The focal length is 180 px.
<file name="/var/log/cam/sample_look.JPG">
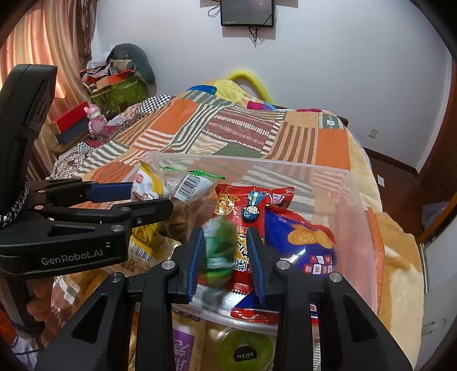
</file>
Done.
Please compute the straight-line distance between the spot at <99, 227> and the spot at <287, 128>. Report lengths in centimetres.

roughly 54.5 centimeters

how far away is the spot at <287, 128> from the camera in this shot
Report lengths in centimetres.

roughly 50.0 centimeters

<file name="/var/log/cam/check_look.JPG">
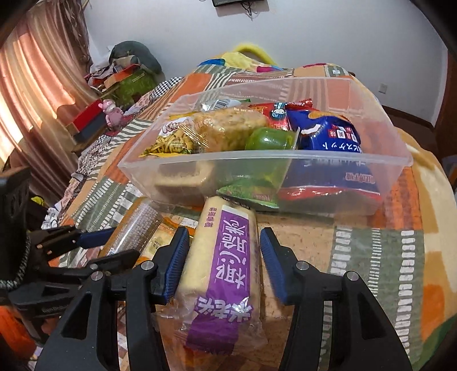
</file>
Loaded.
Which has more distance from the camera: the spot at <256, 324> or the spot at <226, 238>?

the spot at <226, 238>

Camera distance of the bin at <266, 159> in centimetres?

roughly 10.1 centimeters

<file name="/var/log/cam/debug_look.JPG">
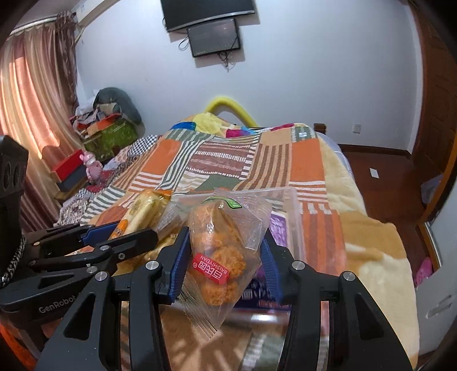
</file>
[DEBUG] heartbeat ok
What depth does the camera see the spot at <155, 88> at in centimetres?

roughly 136.6 centimeters

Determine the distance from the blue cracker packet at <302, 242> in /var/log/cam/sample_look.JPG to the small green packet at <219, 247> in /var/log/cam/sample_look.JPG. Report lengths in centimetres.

roughly 6.3 centimeters

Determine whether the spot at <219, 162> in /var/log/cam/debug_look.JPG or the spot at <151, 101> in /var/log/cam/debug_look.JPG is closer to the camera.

the spot at <219, 162> in /var/log/cam/debug_look.JPG

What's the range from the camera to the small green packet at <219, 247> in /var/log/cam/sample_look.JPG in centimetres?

roughly 12.9 centimeters

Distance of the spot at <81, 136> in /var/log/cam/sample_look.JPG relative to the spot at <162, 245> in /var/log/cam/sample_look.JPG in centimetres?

roughly 110.5 centimeters

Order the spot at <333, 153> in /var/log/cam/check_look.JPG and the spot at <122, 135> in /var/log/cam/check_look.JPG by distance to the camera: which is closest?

the spot at <333, 153> in /var/log/cam/check_look.JPG

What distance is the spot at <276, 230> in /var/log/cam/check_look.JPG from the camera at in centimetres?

roughly 14.2 centimeters

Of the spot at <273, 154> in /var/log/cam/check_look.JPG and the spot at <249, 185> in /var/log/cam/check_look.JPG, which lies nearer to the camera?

the spot at <273, 154> in /var/log/cam/check_look.JPG

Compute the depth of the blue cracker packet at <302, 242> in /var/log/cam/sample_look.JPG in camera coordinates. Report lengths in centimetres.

roughly 11.9 centimeters

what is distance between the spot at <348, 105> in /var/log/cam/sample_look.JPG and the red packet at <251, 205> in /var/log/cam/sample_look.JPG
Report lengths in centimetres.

roughly 154.6 centimeters

